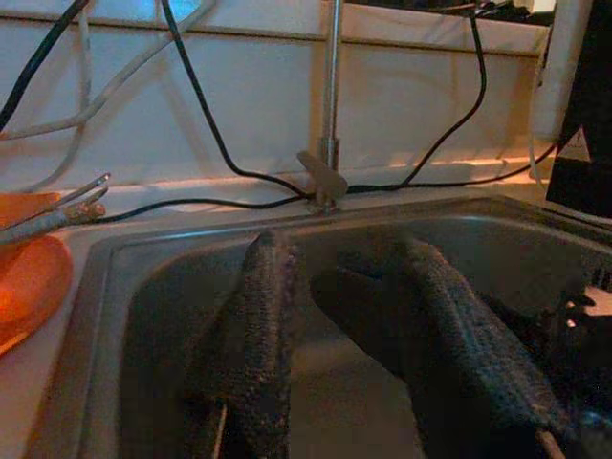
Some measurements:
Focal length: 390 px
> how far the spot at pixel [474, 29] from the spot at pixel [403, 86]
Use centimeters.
10.9cm
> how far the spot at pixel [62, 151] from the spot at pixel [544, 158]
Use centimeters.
63.6cm
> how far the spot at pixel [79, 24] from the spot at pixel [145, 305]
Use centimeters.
24.9cm
